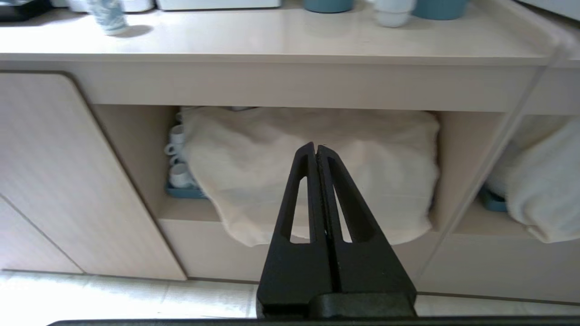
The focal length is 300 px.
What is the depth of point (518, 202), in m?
0.770
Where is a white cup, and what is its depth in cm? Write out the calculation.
Position in the image: (180, 175)
Edge pixels: (173, 165), (185, 187)
Size in pixels = sqrt((185 - 173)^2 + (187 - 165)^2) = 25 px
Real size: about 7.4 cm
Distance = focal length * real size / size in pixels = 300 * 7.4 / 25 = 88.8 cm
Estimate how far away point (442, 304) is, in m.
1.028
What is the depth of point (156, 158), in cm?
82.8
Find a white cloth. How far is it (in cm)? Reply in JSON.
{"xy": [242, 144], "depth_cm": 80.3}
